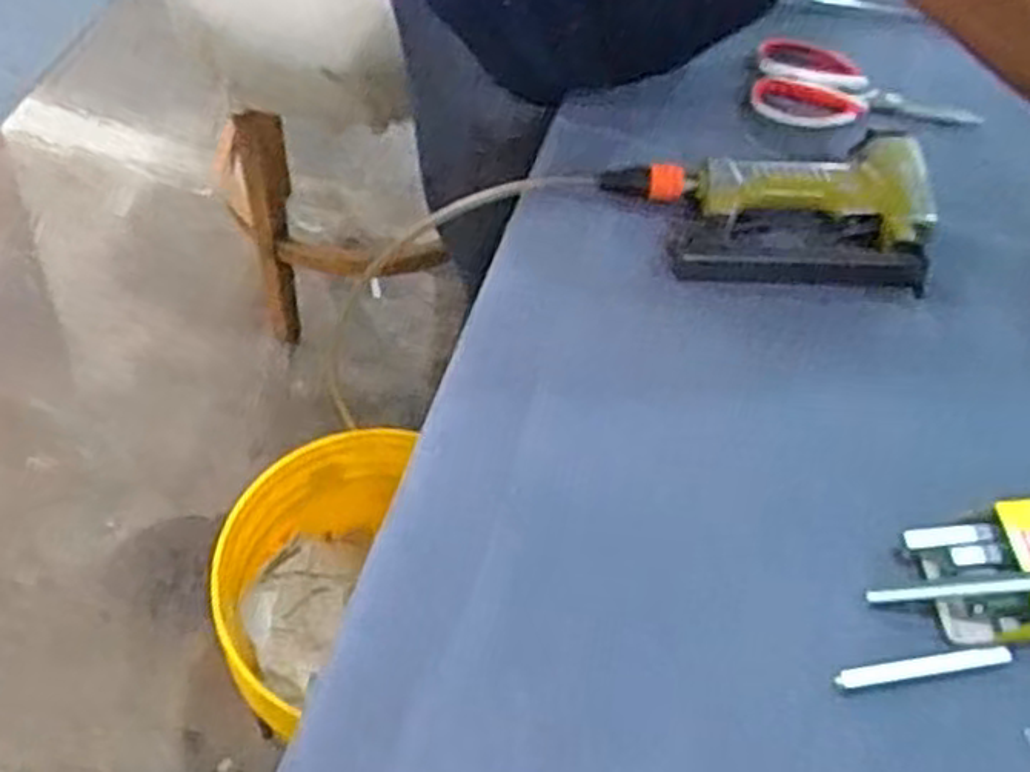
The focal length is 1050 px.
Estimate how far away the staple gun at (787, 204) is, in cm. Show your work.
Edges: (599, 187), (931, 187)
Physical size ~ 24.2 cm
Size in the image = 931 - 599 = 332 px
Depth = focal length * physical size / size in the image = 1050 * 24.2 / 332 = 76.5 cm
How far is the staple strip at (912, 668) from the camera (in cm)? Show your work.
Edges: (833, 682), (1011, 652)
Physical size ~ 10.3 cm
Size in the image = sqrt((1011 - 833)**2 + (682 - 652)**2) = 181 px
Depth = focal length * physical size / size in the image = 1050 * 10.3 / 181 = 59.8 cm
